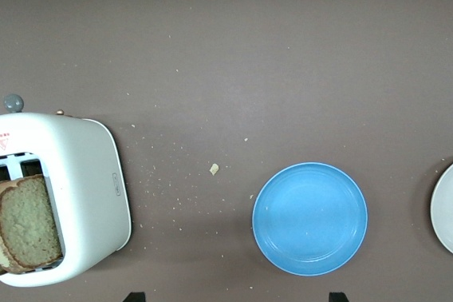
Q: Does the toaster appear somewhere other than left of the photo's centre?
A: No
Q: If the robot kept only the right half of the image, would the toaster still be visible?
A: No
